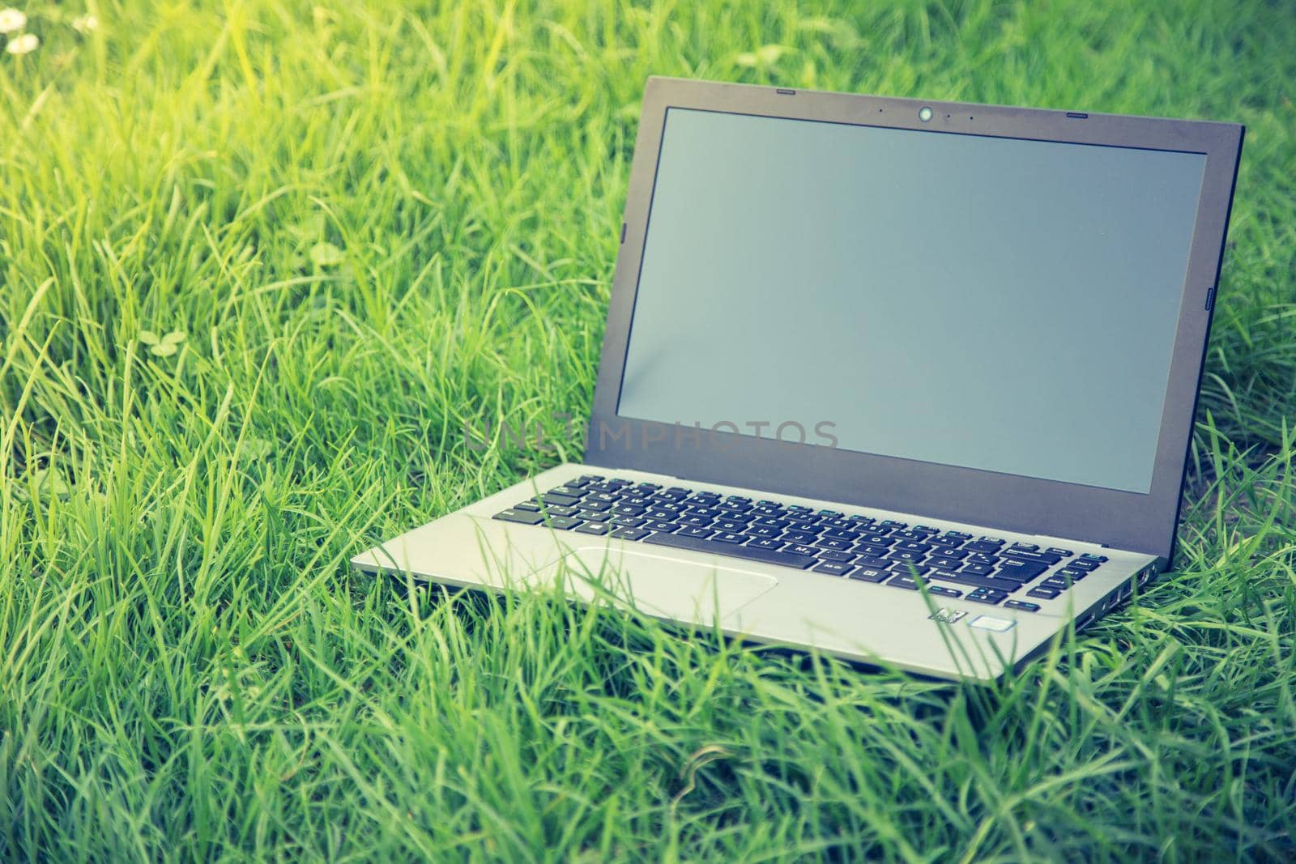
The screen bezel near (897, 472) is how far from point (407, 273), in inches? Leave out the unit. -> 17.4
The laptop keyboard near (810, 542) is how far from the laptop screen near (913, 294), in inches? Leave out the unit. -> 5.9
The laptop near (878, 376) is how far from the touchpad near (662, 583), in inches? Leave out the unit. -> 7.1
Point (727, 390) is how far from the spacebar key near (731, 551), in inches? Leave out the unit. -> 4.9
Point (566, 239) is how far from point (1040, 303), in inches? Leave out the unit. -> 16.7
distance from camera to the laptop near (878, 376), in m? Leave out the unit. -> 0.976
